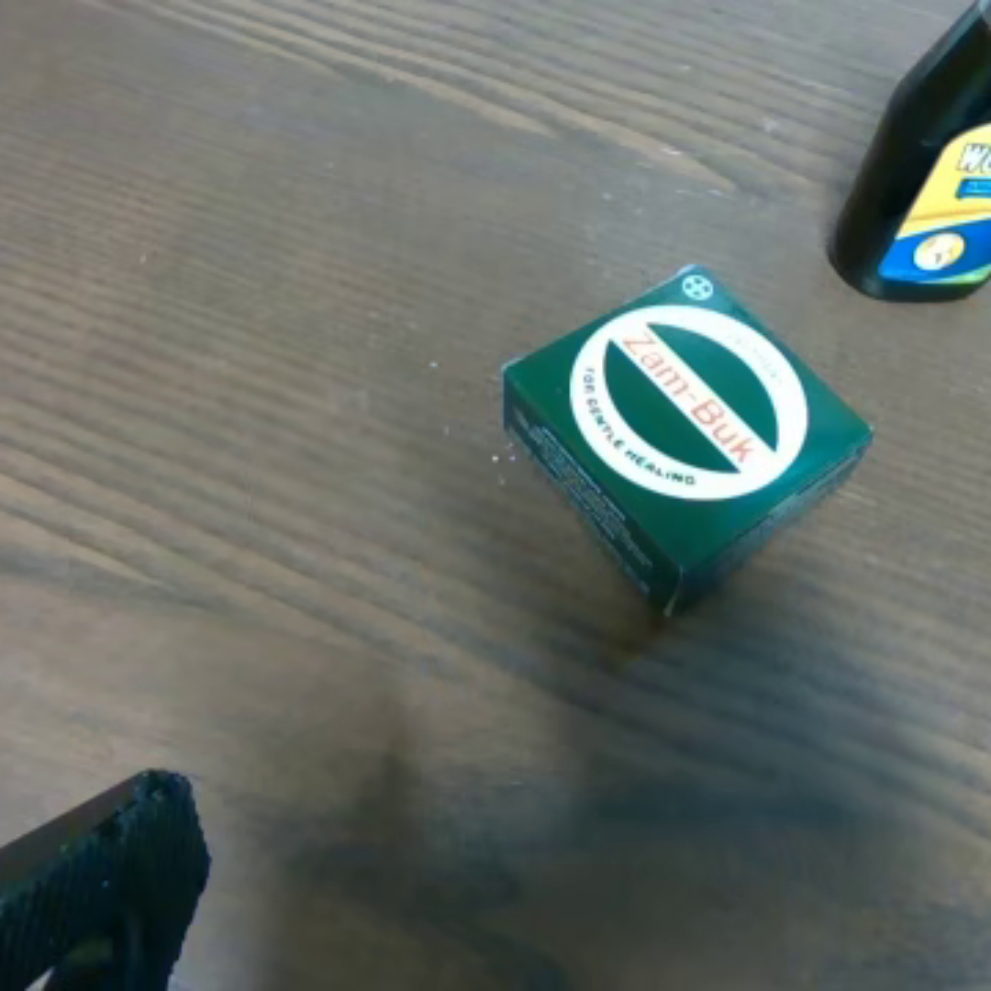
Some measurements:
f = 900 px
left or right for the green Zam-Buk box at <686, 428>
Relative to the end effector, the green Zam-Buk box at <686, 428> falls on the right.
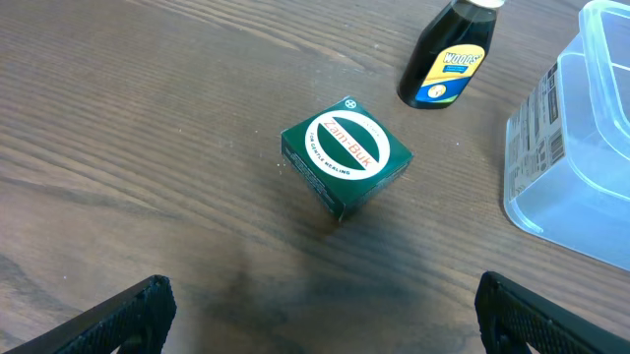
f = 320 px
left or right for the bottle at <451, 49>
Relative to the end effector, the bottle at <451, 49> falls on the right.
